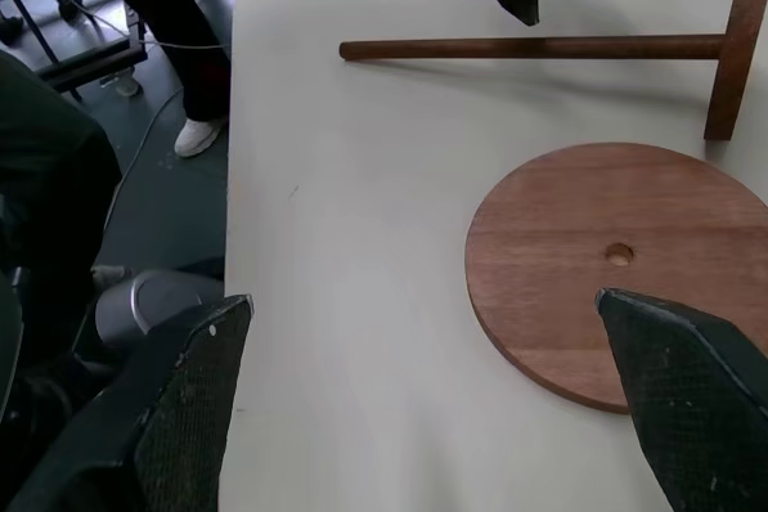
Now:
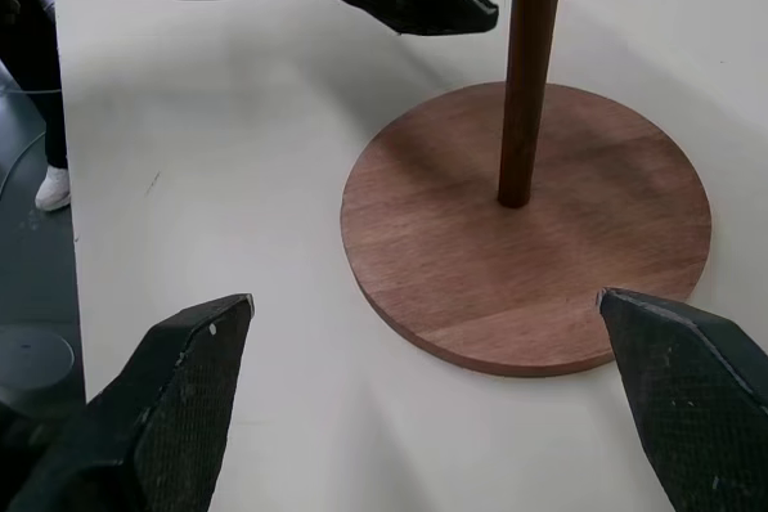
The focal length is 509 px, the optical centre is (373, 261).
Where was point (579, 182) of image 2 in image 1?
[682, 253]
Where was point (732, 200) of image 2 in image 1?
out of view
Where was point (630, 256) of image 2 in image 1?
hidden
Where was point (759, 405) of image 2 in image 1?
on the gripper
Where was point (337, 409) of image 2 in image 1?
[430, 393]
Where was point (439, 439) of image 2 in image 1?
[508, 438]
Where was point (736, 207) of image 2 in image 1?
out of view
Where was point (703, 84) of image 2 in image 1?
out of view
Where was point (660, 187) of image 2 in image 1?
[759, 274]
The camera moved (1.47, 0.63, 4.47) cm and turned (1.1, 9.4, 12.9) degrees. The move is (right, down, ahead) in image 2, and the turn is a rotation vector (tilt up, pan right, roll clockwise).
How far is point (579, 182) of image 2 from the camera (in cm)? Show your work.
Same point in image 1: (682, 253)
Lens distortion: small
Corrected for the turn = (682, 253) rotated by (-1.1, -9.4, -12.9) degrees = (570, 209)
Shift in y = 209 - 182 = 27 px
Pixels from centre = 209 - 261 = -52 px
Depth = (focal length * move down - pixels from centre * move ahead) / shift = (509 * 0.63 - (-52) * 4.47) / 27 = (320.67 - (-232.44)) / 27 = 553.11 / 27 = 20.5 cm
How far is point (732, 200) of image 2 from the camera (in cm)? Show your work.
Same point in image 1: out of view, so can't triangulate
Depth: about 21.5 cm
